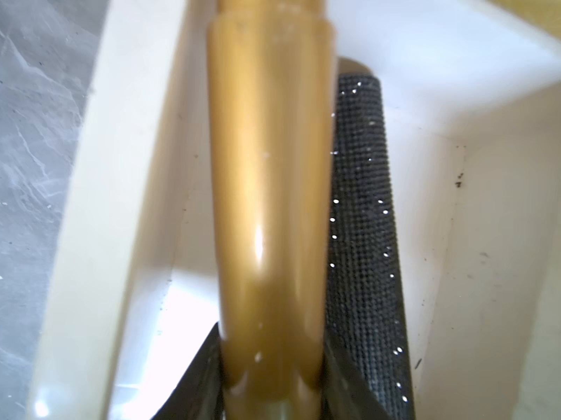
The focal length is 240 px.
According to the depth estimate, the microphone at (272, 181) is 2.6 inches from the camera.
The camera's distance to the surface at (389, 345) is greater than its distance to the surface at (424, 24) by 1.2 inches.
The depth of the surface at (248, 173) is 2.6 inches.
